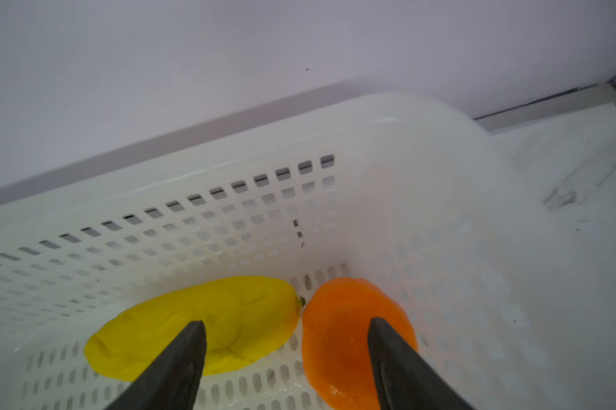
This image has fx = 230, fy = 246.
If you cropped inward from the right edge of this photo, which would be cut off first, the orange ball at (346, 302) or the long yellow fruit at (247, 307)?
the orange ball
Making a two-panel strip of the long yellow fruit at (247, 307) and the orange ball at (346, 302) arranged as they are in the photo, which panel goes on the left, the orange ball at (346, 302) or the long yellow fruit at (247, 307)?
the long yellow fruit
